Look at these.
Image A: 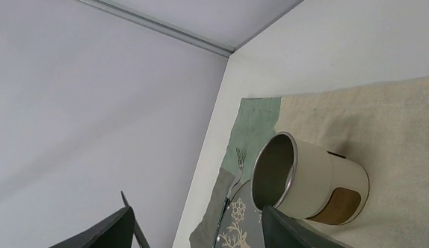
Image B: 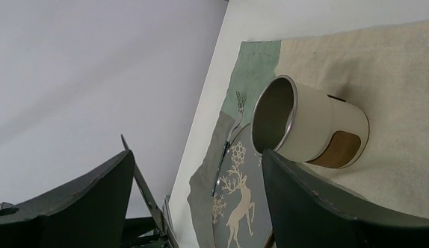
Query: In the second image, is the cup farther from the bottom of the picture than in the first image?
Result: yes
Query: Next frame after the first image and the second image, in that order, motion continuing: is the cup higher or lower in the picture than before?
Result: higher
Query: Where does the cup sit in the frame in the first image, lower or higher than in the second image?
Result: lower
